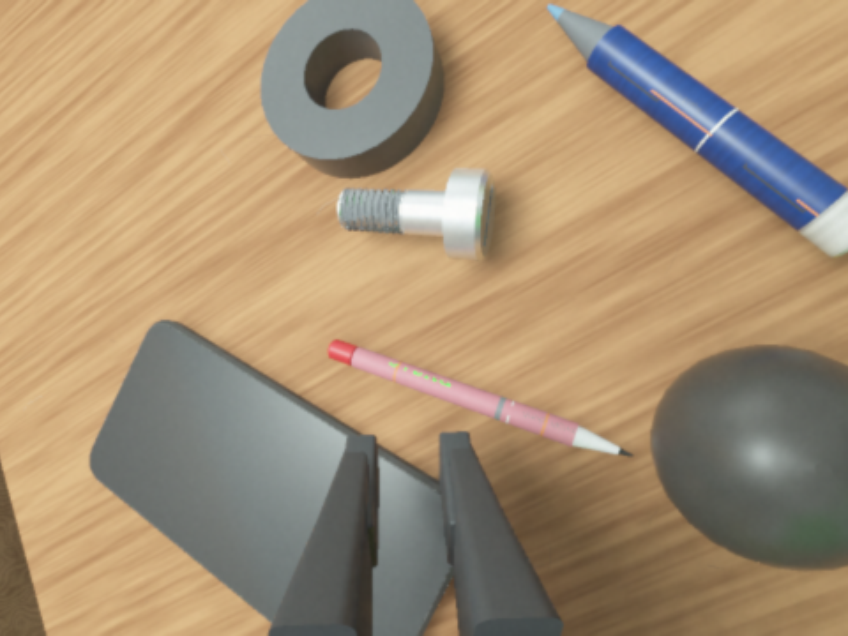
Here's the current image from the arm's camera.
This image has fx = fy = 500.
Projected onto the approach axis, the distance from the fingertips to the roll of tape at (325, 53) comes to 128 mm.
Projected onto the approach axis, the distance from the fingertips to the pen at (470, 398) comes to 30 mm.
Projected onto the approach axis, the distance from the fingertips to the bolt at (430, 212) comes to 62 mm.
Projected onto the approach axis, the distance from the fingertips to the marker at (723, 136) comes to 58 mm.
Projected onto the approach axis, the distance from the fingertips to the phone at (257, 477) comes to 29 mm.
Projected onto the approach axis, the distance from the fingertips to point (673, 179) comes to 67 mm.
